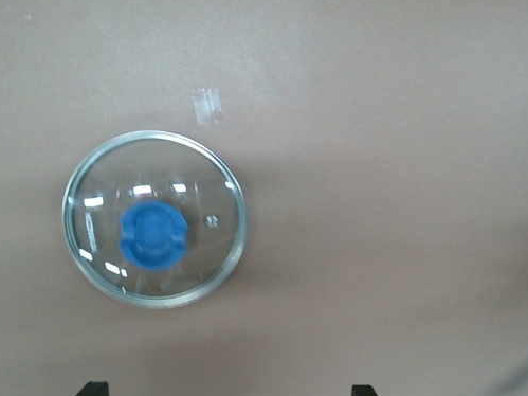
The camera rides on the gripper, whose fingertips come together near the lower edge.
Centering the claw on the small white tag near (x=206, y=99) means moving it 37 mm to the left and 169 mm up.
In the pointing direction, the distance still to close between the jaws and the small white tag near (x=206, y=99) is 226 mm.
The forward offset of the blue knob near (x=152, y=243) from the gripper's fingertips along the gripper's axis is 220 mm.
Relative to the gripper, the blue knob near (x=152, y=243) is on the left.
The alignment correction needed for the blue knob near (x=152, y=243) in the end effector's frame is 88 mm to the left and 37 mm up.
